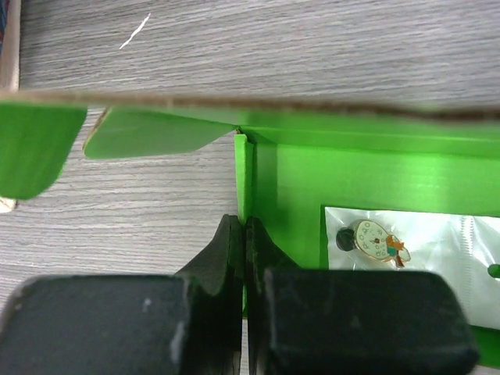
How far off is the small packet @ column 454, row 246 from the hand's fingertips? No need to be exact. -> Estimated at 0.09 m.
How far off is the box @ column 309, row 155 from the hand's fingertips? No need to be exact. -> Estimated at 0.05 m.
